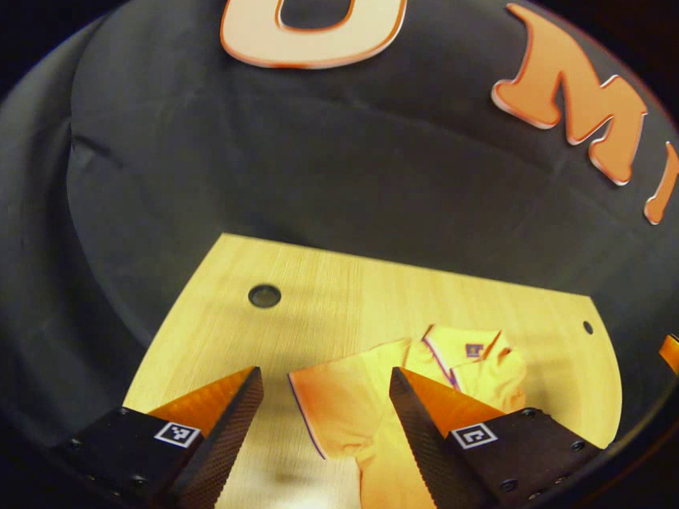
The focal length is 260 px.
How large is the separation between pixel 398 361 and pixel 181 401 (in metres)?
0.336

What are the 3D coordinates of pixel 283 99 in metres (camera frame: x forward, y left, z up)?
(0.319, 0.082, 0.273)

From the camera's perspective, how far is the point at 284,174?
0.419 m

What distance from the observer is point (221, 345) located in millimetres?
332

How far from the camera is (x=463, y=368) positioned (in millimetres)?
337

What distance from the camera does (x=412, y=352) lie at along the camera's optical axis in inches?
14.67

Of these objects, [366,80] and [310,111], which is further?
[310,111]

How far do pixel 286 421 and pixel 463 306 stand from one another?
403 mm

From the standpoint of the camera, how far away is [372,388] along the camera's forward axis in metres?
0.314

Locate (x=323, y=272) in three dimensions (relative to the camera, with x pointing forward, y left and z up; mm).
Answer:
(494, 31, -40)

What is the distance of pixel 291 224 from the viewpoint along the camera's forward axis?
503 mm

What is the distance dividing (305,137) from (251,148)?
0.327 ft

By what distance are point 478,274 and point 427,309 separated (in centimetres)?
18.5

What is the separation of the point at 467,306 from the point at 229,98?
62.9 cm

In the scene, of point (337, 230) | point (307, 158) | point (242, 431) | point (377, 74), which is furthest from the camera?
point (337, 230)

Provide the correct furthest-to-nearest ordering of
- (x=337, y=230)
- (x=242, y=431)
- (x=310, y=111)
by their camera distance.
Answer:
(x=337, y=230), (x=310, y=111), (x=242, y=431)

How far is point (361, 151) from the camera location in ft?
1.205

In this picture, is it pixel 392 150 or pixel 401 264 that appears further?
pixel 401 264

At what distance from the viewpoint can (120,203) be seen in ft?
1.291

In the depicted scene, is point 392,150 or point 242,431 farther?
point 392,150

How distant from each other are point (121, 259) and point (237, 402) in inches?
23.76

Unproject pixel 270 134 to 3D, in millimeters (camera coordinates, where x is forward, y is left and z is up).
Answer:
(366, 110, 225)

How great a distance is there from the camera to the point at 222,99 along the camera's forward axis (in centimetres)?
32.4
